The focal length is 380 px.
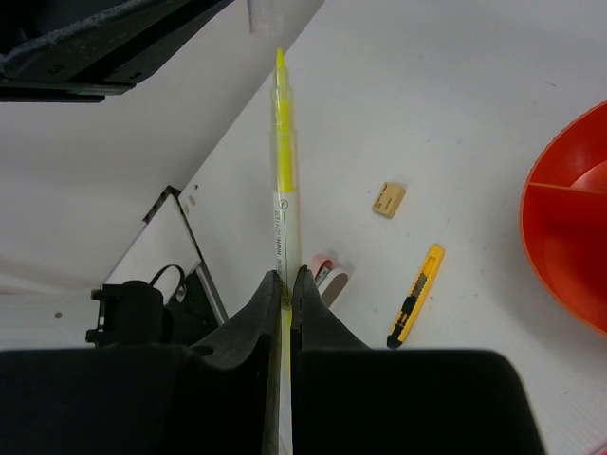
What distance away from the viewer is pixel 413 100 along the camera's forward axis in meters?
0.414

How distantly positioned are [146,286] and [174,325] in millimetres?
69

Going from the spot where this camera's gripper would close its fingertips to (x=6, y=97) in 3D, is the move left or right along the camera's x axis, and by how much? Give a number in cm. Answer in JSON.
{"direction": "left", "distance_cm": 9.3}

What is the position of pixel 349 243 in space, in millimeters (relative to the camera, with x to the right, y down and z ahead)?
(48, 14, 408)

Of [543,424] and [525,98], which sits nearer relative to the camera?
[543,424]

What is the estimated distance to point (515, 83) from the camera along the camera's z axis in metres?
0.345

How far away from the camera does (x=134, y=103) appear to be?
59.0 centimetres

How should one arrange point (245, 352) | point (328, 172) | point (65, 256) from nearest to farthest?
point (245, 352) → point (328, 172) → point (65, 256)

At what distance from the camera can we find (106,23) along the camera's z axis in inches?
4.07

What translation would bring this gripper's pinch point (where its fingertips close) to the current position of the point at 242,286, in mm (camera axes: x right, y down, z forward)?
(-78, 55, 347)

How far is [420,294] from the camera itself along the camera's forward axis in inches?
13.11

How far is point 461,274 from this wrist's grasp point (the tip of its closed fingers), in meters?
0.224

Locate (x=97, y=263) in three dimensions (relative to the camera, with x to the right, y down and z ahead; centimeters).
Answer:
(-41.4, 6.5, 74.1)

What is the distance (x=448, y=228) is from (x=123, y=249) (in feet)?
2.110

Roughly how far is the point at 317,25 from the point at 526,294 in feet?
1.612

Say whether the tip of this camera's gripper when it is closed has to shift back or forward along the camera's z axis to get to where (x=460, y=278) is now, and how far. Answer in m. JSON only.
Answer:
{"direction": "forward", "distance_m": 0.173}

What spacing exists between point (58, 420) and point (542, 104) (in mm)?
392

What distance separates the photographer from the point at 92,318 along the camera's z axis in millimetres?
390

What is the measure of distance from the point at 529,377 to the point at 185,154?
613mm

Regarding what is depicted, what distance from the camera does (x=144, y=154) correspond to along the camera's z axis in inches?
25.57

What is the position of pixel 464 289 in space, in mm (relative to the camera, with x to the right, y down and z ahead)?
(135, 50, 317)

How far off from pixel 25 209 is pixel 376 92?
0.591 m

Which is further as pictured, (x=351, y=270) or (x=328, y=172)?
(x=328, y=172)

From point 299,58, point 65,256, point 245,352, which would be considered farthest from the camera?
point 65,256

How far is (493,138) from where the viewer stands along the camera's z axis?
34.2 cm

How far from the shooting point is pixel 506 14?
0.373 m

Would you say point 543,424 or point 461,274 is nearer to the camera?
point 543,424
